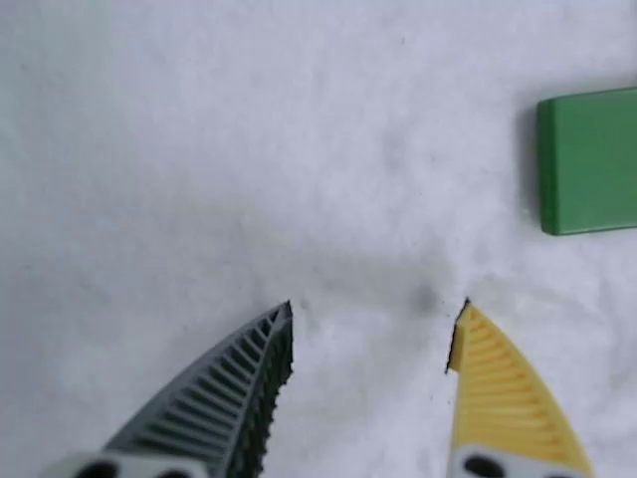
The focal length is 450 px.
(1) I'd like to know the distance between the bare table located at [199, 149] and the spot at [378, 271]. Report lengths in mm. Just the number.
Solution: 62
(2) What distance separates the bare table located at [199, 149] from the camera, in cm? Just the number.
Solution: 12.8
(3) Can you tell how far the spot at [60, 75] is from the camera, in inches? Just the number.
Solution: 4.9
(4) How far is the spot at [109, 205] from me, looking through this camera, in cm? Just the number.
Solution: 13.2
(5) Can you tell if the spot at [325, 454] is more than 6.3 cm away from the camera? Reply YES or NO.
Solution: YES.
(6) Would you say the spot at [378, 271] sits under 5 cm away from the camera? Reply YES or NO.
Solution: NO.
